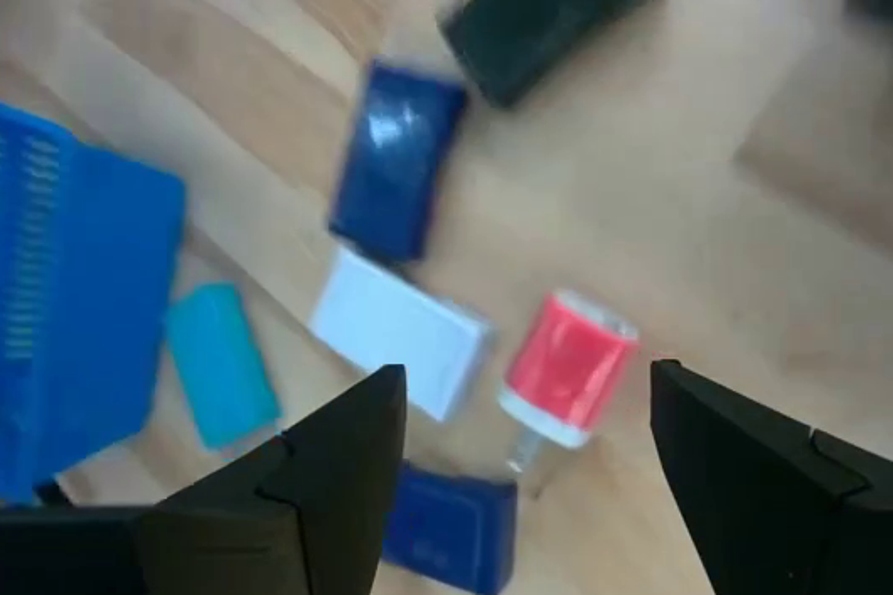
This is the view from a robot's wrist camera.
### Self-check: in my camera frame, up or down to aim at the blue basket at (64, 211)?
Up from the camera's view.

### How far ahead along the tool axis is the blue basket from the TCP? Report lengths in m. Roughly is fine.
0.10 m forward.

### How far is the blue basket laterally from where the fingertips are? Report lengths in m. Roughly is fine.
Close to 0.17 m left.

